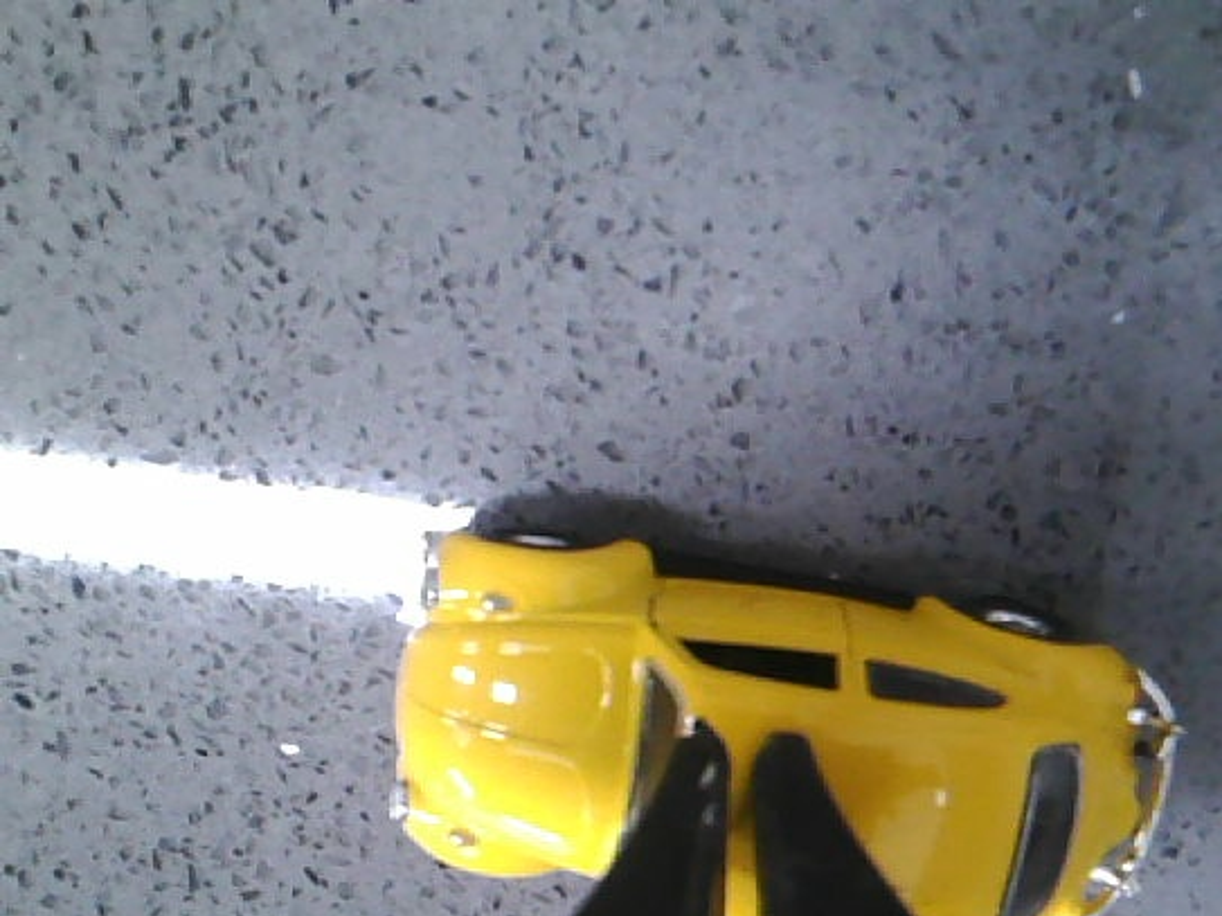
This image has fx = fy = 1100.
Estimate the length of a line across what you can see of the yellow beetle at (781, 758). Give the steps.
Actual size ~ 10.3 cm
Opposite edges: (399, 694), (1155, 821)
Size in pixels = sqrt((1155 - 399)**2 + (821 - 694)**2) = 767 px
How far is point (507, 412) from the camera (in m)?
0.16
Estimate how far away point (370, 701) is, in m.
0.17
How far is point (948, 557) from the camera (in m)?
0.16
